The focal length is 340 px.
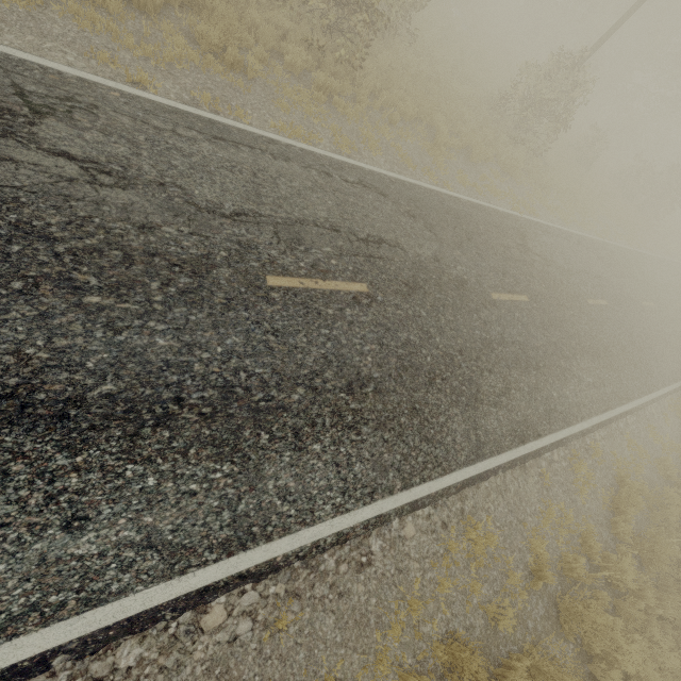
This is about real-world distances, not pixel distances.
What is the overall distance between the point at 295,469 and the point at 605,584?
24.0ft

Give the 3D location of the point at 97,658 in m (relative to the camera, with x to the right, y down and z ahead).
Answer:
(-2.19, 2.86, 3.06)

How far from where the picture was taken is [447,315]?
292 inches

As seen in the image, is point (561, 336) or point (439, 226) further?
point (561, 336)

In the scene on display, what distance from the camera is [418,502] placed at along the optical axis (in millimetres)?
5332

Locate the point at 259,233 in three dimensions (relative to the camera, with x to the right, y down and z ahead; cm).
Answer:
(-135, -178, 567)

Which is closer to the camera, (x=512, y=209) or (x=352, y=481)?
(x=352, y=481)

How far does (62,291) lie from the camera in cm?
386

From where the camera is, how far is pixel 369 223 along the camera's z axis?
24.2ft

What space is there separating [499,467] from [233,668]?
5.25m

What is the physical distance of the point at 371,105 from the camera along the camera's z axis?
10266 millimetres

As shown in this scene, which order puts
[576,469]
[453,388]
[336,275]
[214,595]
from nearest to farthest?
[214,595] → [336,275] → [453,388] → [576,469]

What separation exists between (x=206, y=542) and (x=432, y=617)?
135 inches

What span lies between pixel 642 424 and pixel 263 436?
1256 cm

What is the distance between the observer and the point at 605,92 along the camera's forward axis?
31.4 metres

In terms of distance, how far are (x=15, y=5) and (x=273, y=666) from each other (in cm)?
1003

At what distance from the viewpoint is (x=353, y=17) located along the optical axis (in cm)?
916

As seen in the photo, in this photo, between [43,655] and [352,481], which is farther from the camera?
[352,481]

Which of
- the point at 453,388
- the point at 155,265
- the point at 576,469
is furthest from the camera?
the point at 576,469

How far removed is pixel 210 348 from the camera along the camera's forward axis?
446 centimetres

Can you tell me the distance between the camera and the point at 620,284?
14.9 meters
